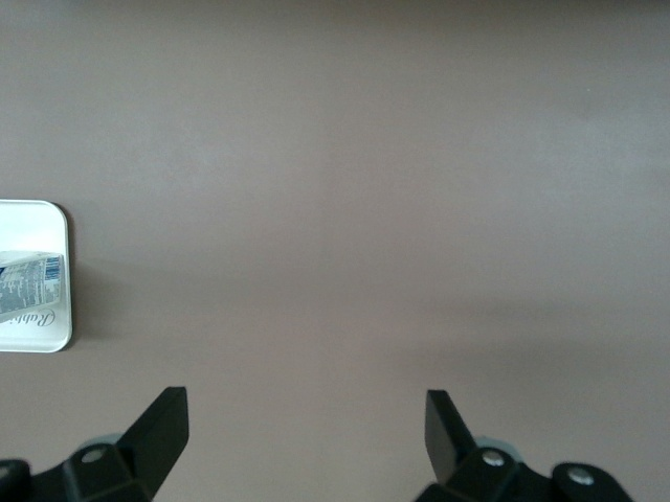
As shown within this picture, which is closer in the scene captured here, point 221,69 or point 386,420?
point 221,69

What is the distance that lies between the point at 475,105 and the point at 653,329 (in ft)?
1.34

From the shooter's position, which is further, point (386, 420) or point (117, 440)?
point (386, 420)

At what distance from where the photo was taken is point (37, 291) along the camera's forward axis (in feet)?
1.78

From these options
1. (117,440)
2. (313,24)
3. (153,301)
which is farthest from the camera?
(153,301)

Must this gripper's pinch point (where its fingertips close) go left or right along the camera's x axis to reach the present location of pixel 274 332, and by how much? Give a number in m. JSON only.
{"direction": "left", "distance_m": 0.079}

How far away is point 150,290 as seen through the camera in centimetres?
58.0

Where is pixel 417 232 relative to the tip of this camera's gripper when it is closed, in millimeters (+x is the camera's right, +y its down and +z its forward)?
(121, -88, 401)

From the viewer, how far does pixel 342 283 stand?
57.3cm

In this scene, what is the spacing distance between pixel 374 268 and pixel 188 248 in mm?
264

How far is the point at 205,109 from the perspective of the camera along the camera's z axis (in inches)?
21.80

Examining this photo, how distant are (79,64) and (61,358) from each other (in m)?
0.42

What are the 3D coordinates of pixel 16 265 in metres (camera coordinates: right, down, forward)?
(-0.410, 0.016, 0.512)

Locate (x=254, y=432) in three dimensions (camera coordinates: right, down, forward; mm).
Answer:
(-122, 267, 597)

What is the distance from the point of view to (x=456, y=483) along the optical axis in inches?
3.74

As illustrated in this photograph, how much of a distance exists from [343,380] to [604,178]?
461mm

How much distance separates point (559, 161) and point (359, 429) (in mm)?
473

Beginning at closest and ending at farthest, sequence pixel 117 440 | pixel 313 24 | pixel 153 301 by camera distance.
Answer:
pixel 117 440 → pixel 313 24 → pixel 153 301

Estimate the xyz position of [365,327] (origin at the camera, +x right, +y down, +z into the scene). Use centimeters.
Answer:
(4.0, 10.7, 57.9)

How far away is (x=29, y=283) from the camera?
527 mm

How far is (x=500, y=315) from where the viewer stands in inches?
22.56

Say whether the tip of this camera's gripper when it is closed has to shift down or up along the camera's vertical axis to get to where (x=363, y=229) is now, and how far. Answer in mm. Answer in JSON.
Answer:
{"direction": "up", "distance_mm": 92}

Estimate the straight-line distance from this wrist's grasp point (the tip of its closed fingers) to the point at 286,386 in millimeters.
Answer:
451

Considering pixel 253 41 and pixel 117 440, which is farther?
pixel 253 41

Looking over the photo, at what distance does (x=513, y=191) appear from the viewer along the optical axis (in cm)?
55.6

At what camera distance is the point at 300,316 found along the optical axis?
0.58 m

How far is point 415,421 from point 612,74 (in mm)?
553
